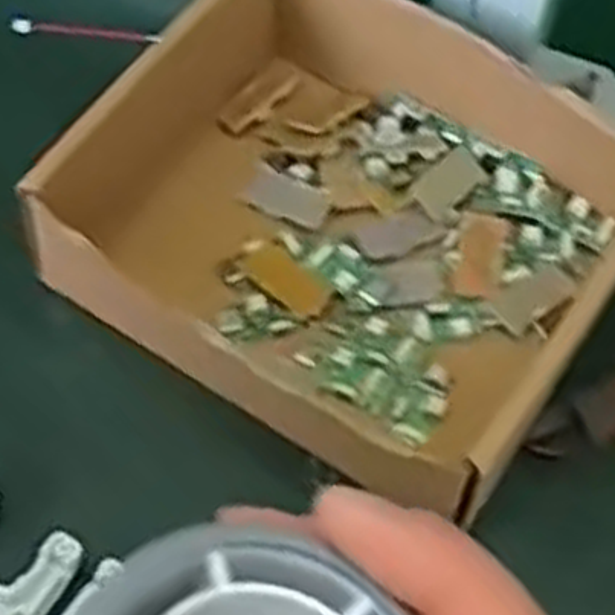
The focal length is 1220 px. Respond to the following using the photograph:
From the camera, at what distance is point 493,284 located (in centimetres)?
40.1

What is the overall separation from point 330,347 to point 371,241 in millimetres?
43

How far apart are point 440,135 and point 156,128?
10.0 cm

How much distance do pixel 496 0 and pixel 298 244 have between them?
109 mm

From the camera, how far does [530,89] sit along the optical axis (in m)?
0.395

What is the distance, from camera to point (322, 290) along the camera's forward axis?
1.306ft

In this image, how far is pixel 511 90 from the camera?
16.03 inches

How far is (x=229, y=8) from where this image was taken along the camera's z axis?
0.412 m

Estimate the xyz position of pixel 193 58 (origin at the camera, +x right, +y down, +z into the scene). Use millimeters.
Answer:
(-39, -85, 411)

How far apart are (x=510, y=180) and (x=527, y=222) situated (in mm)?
17

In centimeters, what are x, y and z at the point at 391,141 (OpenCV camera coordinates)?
(3.0, -5.9, 42.4)

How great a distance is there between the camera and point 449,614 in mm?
181

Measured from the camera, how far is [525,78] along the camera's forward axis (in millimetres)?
393

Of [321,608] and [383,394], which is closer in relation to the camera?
[321,608]

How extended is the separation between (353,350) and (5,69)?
0.185m

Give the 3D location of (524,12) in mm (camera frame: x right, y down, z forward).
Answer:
(75, -101, 410)

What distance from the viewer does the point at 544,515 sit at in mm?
364

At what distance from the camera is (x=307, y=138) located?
429mm

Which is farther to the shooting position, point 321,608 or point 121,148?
point 121,148

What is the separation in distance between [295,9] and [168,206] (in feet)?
0.291
